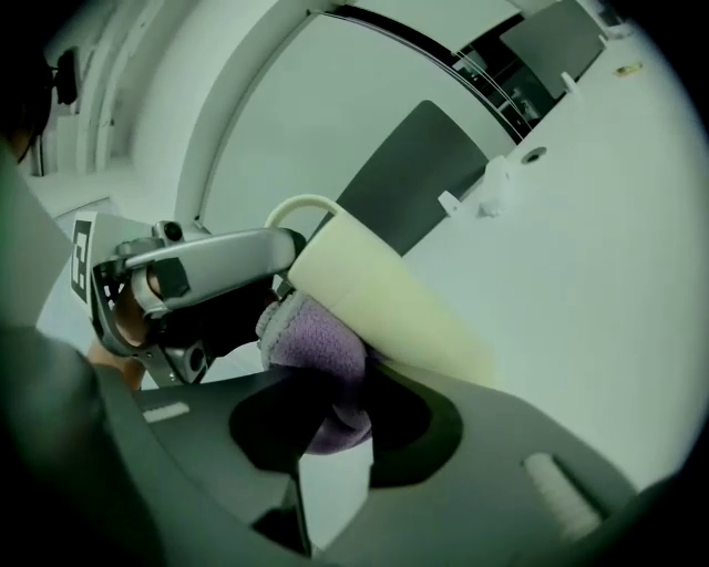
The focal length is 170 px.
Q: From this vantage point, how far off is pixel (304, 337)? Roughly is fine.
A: 8 cm
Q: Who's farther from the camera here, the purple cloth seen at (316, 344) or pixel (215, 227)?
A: Pixel (215, 227)
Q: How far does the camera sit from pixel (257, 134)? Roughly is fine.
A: 54 cm
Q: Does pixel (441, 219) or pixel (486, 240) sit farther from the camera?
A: Pixel (441, 219)
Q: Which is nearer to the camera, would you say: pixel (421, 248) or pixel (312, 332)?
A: Pixel (312, 332)
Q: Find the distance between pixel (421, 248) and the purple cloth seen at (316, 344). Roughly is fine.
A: 41 cm
